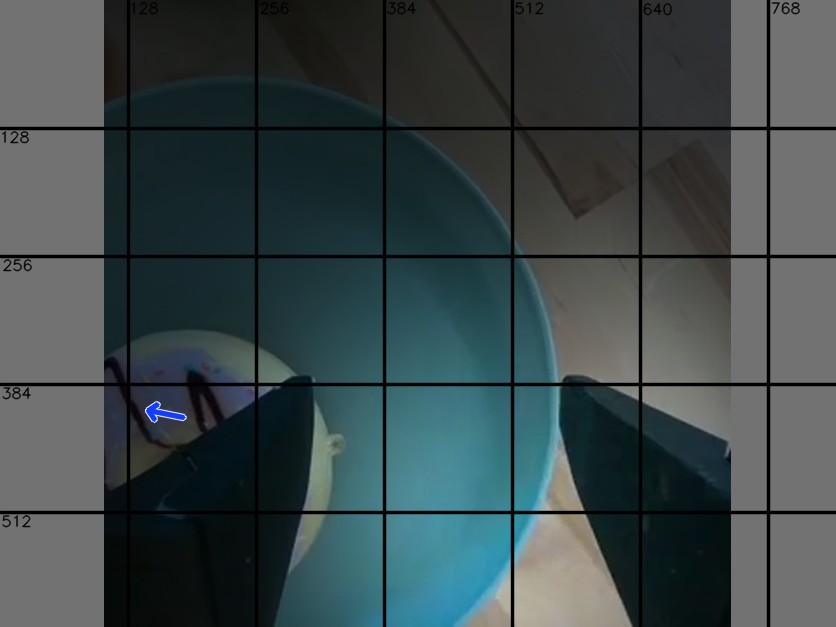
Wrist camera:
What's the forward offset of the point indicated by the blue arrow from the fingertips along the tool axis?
Approximately 0.040 m.
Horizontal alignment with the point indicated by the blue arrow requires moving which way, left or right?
Hmm, left.
